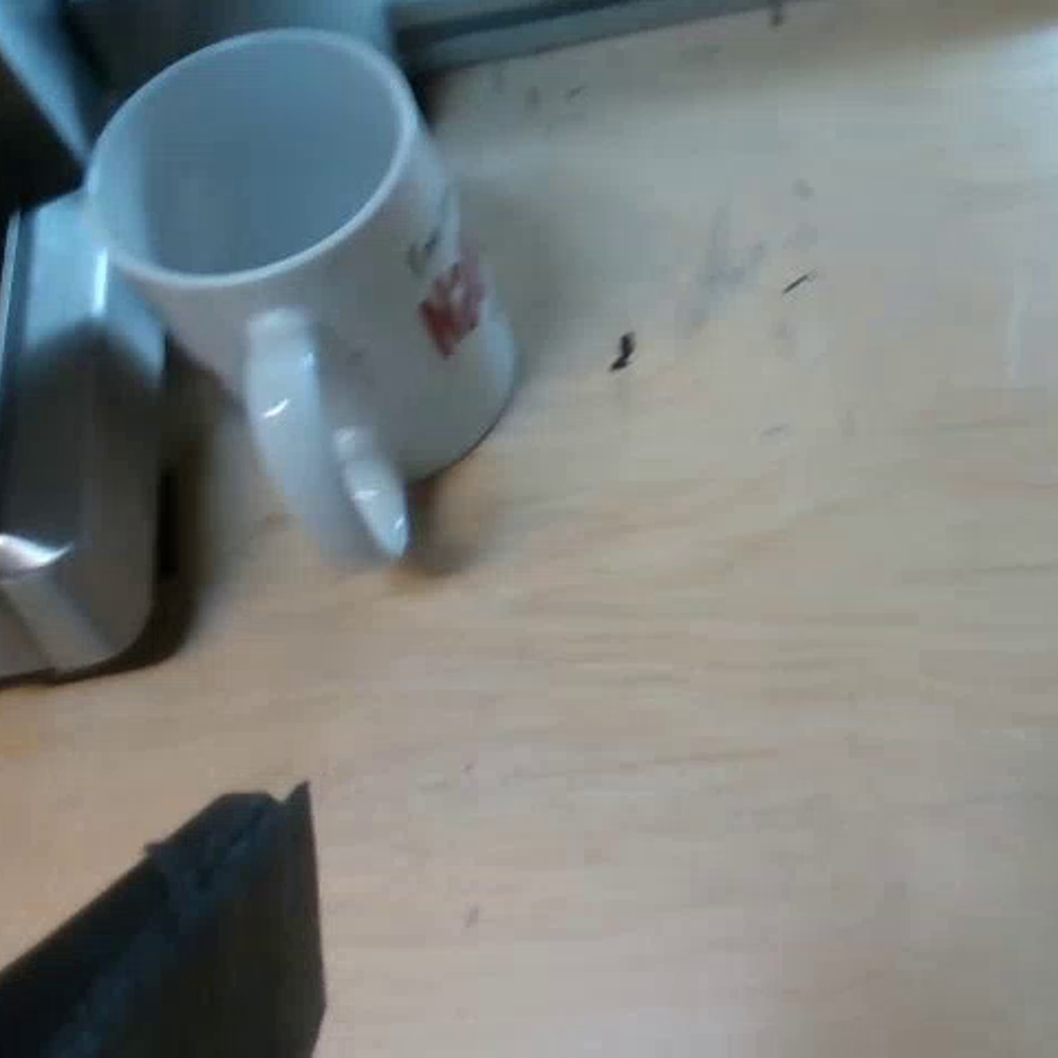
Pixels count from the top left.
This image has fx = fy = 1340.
### Find the true width of the white mug at x=296, y=265. In centimeters, please. Roughly is fine. Digits only.
7

